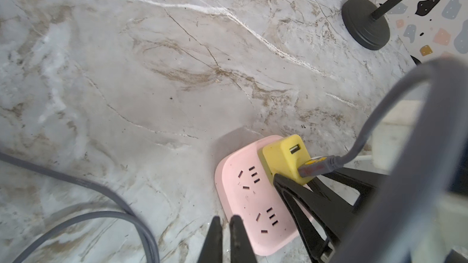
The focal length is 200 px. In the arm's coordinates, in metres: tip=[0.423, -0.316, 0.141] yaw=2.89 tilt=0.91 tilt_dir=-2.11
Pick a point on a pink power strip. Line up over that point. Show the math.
Pink power strip: at (250, 197)
Going straight down, the gripper lands at: (182, 213)
Gap right in the image ≈ 0.062 m
Gap up in the image ≈ 0.014 m
Image right, in the arm's axes = (cos(yaw), sin(yaw)) = (cos(2.89), sin(2.89)) = (-0.969, 0.249)
Image up, in the arm's axes = (-sin(yaw), cos(yaw)) = (-0.249, -0.969)
Move = gap right · image right + gap up · image up = 0.062 · (-0.969, 0.249) + 0.014 · (-0.249, -0.969) = (-0.064, 0.002) m
Goal = tip + move = (0.423, -0.316) + (-0.064, 0.002) = (0.359, -0.314) m
Length of the move = √((-0.064)² + 0.002²) = 0.064 m
Already lined up (within 0.02 m)? 0.064 ≥ 0.02, so no
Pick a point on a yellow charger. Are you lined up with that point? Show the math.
Yellow charger: at (284, 155)
Going straight down, the gripper lands at: (182, 213)
Gap right in the image ≈ 0.080 m
Gap up in the image ≈ 0.047 m
Image right, in the arm's axes = (cos(yaw), sin(yaw)) = (cos(2.89), sin(2.89)) = (-0.969, 0.249)
Image up, in the arm's axes = (-sin(yaw), cos(yaw)) = (-0.249, -0.969)
Move = gap right · image right + gap up · image up = 0.080 · (-0.969, 0.249) + 0.047 · (-0.249, -0.969) = (-0.089, -0.026) m
Goal = tip + move = (0.423, -0.316) + (-0.089, -0.026) = (0.334, -0.342) m
Length of the move = √((-0.089)² + (-0.026)²) = 0.093 m
Lined up (within 0.02 m)? 0.093 ≥ 0.02, so no
